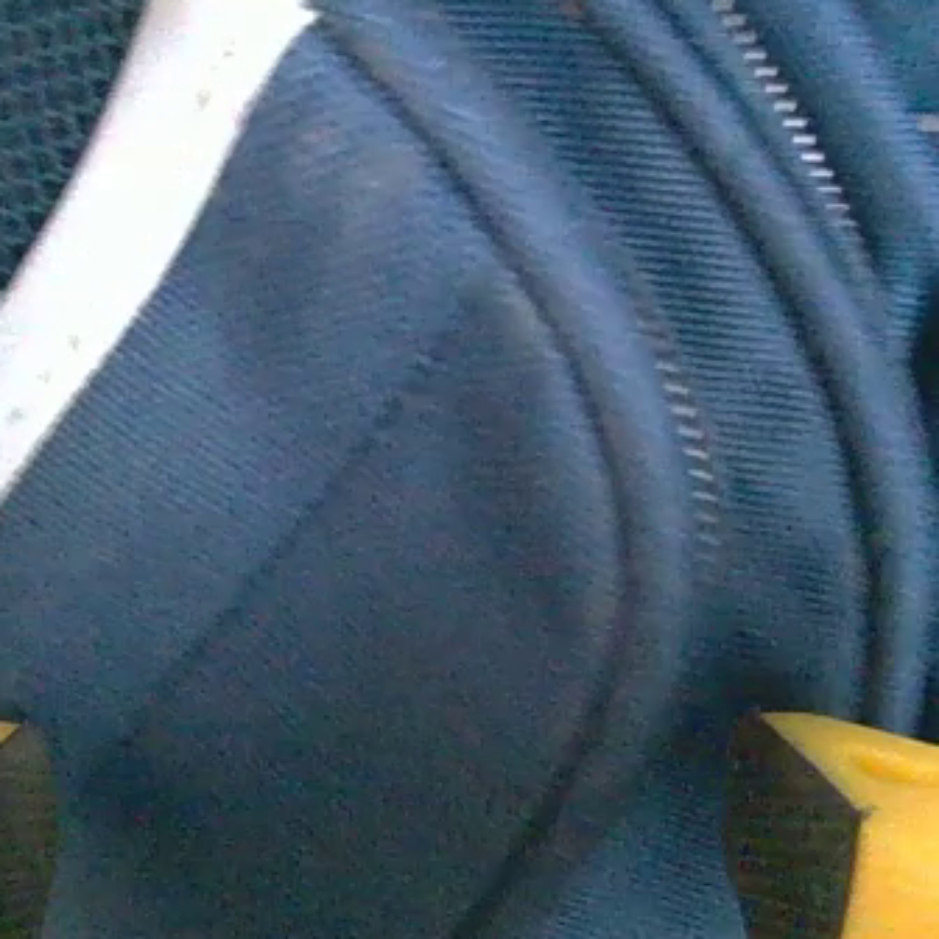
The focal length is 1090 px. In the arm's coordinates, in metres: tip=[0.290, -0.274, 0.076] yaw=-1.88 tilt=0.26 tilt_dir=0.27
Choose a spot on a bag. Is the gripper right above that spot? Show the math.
Bag: pixel (546, 347)
Spot straight below the gripper: (390, 758)
Offset right in the picture ~ 0.012 m
Offset up in the picture ~ 0.037 m
Picture right, in the arm's axes = (cos(yaw), sin(yaw)) = (cos(-1.88), sin(-1.88)) = (-0.304, -0.953)
Picture up, in the arm's axes = (-sin(yaw), cos(yaw)) = (0.953, -0.304)
Move = offset right * picture right + offset up * picture up = 0.012 * (-0.304, -0.953) + 0.037 * (0.953, -0.304) = (0.032, -0.023) m
Target = tip + move = (0.290, -0.274) + (0.032, -0.023) = (0.322, -0.297) m
Length of the move = sqrt(0.032**2 + (-0.023)**2) = 0.039 m
Lined up (within 0.02 m)? 0.039 >= 0.02, so no
